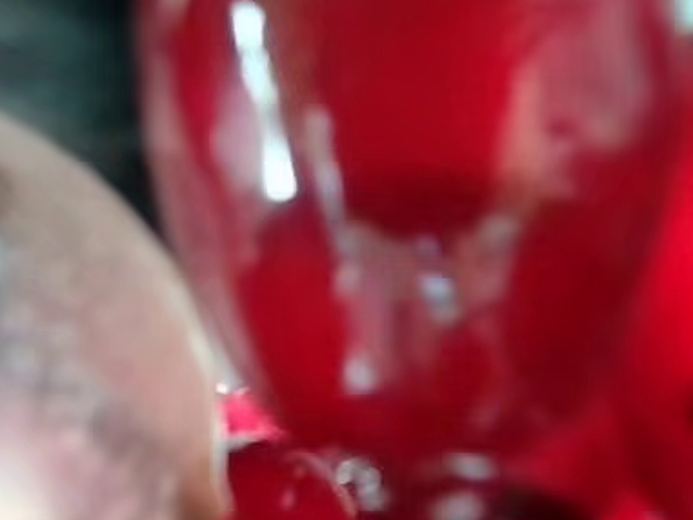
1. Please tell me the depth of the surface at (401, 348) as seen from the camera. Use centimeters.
The camera is 5.8 cm from the surface at (401, 348).
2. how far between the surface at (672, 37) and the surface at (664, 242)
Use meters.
They're about 0.023 m apart.
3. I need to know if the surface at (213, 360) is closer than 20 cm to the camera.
yes
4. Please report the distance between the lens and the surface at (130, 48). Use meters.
Maybe 0.066 m.
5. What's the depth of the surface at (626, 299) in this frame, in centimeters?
Close to 7.0 cm.
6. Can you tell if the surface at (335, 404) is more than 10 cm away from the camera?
no
